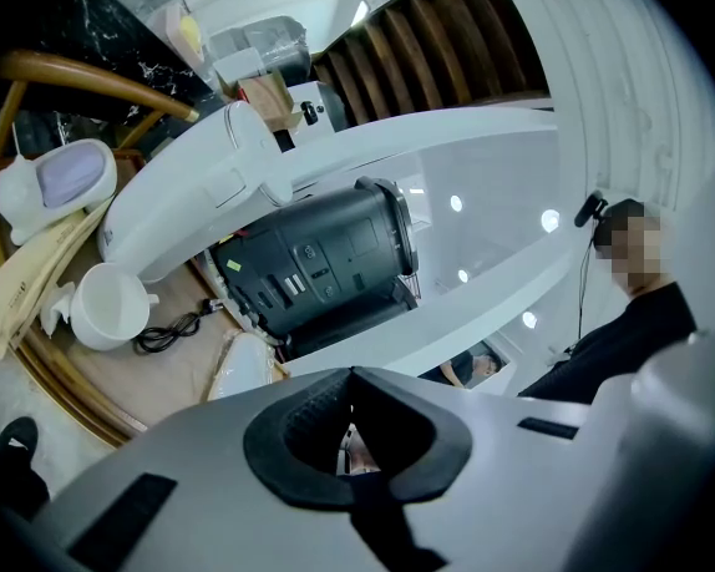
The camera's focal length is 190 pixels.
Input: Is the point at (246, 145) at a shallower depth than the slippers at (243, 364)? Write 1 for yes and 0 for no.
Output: 1
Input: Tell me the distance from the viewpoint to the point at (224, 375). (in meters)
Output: The point at (224, 375) sits about 0.26 m away.
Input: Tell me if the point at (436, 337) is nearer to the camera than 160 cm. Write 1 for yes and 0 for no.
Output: 1
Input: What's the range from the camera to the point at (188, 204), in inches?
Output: 4 in, roughly.
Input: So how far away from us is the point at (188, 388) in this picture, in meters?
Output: Approximately 0.21 m.
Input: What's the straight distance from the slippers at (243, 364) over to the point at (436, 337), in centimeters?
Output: I get 76 cm.
